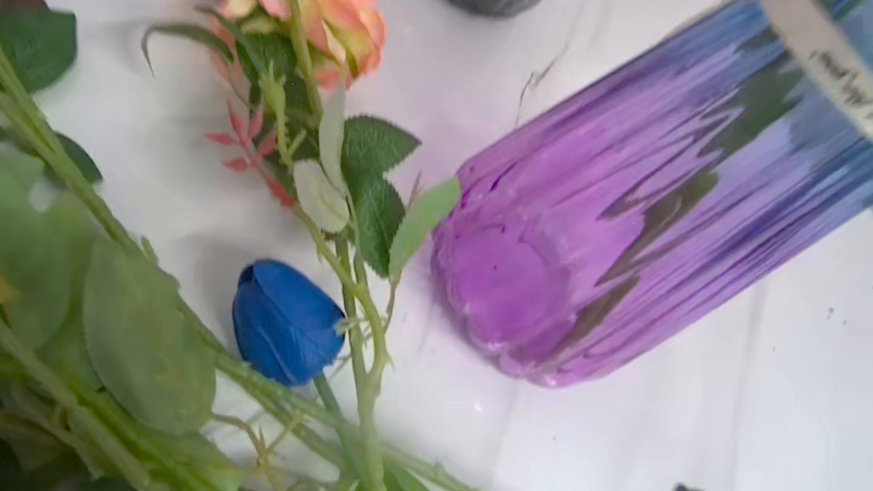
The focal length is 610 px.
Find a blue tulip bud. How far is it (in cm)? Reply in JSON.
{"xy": [282, 320], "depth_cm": 20.2}
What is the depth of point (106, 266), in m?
0.176
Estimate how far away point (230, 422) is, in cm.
18.6
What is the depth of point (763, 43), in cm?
16.0
